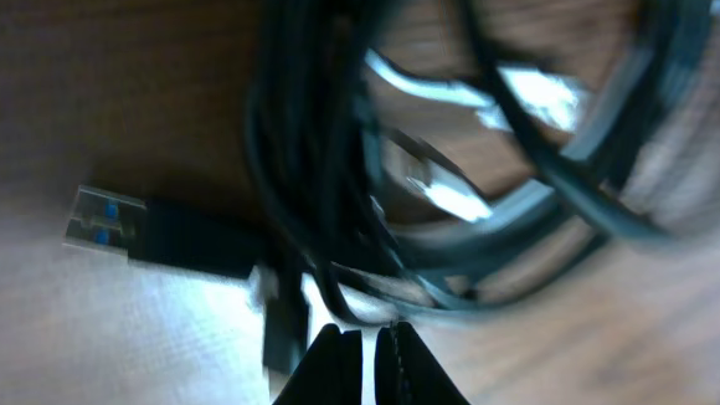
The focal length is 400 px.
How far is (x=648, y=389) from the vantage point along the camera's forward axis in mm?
216

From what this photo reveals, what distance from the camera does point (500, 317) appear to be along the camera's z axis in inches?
5.63

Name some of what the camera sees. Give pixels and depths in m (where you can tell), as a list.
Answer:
- USB plug (103, 219): 0.084 m
- white cable (451, 199)

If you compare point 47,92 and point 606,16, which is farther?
point 606,16

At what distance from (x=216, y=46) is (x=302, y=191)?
0.118ft

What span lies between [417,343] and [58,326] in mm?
82

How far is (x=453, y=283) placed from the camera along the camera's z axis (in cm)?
12.6

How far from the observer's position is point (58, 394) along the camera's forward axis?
100 mm

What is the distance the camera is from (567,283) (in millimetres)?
147

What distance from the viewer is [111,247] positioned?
0.088 meters

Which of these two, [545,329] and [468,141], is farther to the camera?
[545,329]

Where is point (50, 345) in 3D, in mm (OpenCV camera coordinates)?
(-72, 34, 94)

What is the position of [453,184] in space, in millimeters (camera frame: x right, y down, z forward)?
(26, -5, 111)

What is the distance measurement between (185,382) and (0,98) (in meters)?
0.081

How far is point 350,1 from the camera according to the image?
81 millimetres

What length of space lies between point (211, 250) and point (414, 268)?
0.185 ft

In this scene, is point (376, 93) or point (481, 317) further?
point (481, 317)

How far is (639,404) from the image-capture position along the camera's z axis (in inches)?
8.72
